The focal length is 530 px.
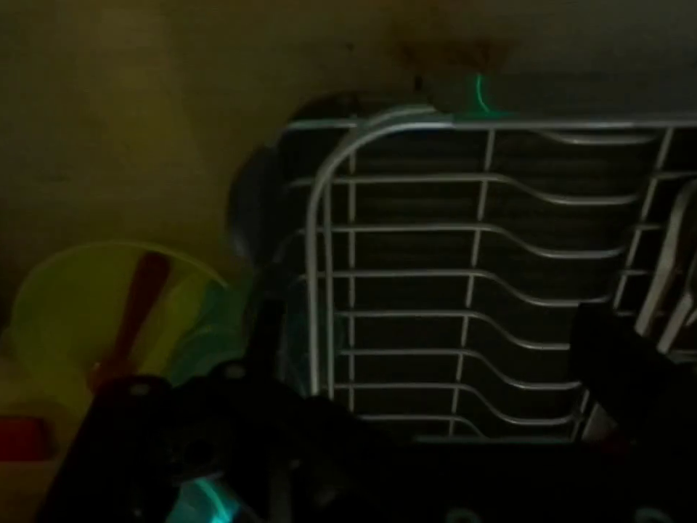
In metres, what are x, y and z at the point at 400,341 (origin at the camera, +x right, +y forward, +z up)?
(0.034, 0.348, -0.052)

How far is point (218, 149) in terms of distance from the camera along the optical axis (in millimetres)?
333

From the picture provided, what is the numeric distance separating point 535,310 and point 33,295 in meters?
0.345

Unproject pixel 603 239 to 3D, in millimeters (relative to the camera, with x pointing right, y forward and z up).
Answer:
(144, 309, 13)

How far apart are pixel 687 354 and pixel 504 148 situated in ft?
0.640

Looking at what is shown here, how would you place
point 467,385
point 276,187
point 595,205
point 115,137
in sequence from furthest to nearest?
point 467,385
point 115,137
point 595,205
point 276,187

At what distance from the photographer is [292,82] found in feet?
1.025

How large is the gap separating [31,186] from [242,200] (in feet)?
0.685

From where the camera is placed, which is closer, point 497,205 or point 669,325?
point 497,205

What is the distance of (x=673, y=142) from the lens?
0.920 ft

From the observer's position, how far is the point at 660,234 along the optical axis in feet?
1.007

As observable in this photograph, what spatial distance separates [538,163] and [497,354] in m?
0.126

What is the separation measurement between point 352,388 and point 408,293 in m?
0.086

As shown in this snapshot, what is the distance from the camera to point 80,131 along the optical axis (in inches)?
12.86

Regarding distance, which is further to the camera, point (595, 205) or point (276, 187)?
point (595, 205)

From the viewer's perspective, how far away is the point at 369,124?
0.205 meters

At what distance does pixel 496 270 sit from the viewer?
319 mm

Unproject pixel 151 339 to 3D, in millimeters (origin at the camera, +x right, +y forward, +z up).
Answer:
(-151, 403, -60)

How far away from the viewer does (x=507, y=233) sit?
0.991 feet

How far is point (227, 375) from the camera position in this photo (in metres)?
0.112

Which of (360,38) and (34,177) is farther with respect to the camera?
(34,177)

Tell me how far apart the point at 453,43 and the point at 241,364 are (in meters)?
0.249

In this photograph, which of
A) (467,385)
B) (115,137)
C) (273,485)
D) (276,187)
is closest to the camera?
(273,485)
